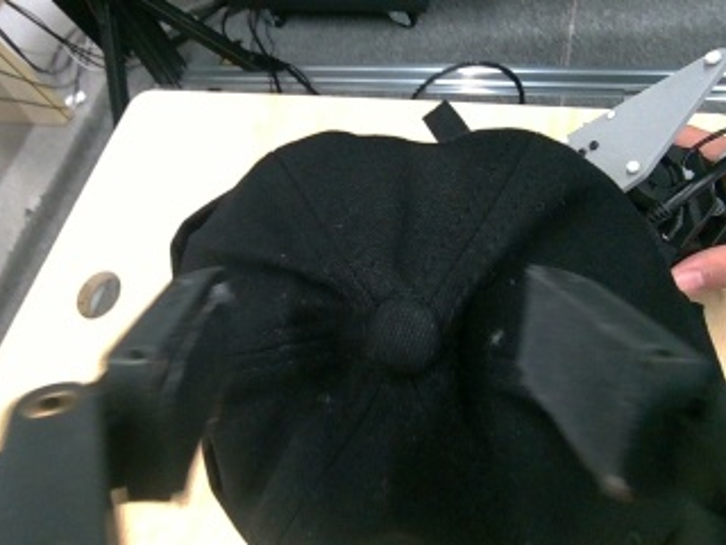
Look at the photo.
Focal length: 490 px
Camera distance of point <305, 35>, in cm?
143.8 centimeters

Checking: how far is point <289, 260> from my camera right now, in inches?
4.8 inches

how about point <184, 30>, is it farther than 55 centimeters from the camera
yes

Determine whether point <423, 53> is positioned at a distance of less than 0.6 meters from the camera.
no

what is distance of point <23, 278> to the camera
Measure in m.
1.254 meters

